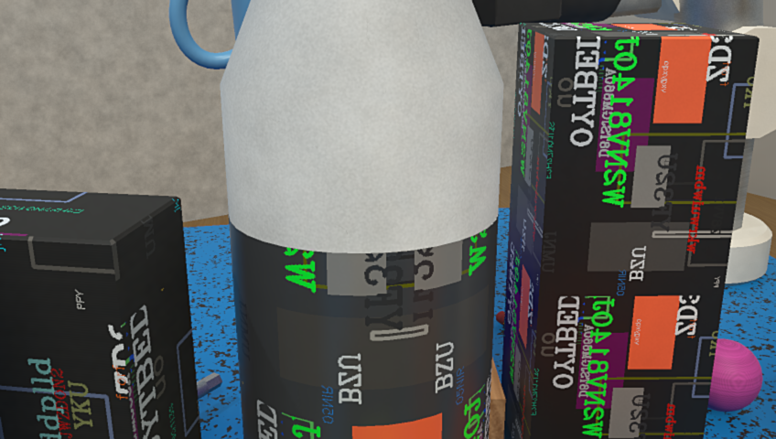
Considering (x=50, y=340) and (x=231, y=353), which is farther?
(x=231, y=353)

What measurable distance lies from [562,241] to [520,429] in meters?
0.092

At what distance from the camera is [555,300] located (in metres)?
0.287

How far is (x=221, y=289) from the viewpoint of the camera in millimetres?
549

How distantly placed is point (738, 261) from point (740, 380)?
18.7cm

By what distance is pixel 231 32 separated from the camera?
328.0 centimetres

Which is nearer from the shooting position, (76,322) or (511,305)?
(76,322)

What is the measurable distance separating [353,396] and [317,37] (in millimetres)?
90

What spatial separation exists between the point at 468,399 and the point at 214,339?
292 millimetres

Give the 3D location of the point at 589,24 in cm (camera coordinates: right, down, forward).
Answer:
(8.2, -7.9, 31.6)

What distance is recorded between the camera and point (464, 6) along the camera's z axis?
0.193 metres

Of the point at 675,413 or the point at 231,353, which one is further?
the point at 231,353

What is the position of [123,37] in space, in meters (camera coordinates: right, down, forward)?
(-1.036, -0.711, 3.052)

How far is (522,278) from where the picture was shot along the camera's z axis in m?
0.318

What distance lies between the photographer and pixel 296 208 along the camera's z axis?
0.613ft

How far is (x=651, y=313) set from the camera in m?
0.289

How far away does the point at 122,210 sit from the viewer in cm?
19.8
